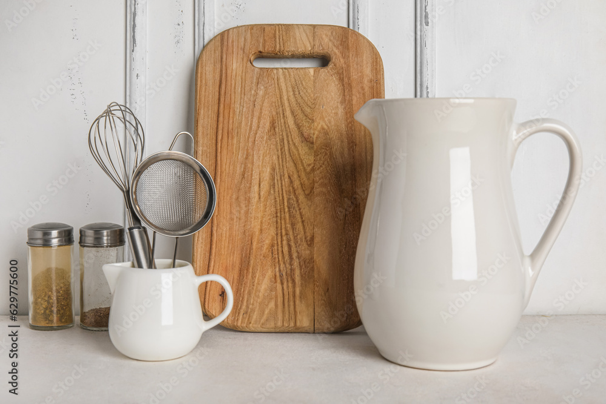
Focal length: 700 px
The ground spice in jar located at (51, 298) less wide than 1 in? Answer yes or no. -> no
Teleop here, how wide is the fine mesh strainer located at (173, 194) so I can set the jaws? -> about 3.0 in
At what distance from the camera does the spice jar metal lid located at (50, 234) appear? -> about 25.9 in
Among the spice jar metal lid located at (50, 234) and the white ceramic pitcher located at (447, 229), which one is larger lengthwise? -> the white ceramic pitcher
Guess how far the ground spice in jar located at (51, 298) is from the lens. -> about 26.4 in
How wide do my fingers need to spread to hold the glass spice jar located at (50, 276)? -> about 1.6 in
